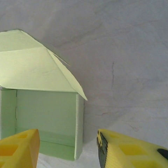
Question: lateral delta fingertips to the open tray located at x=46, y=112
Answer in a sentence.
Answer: I need to move sideways to line up with the open tray located at x=46, y=112, and the move is 4.0 cm left.

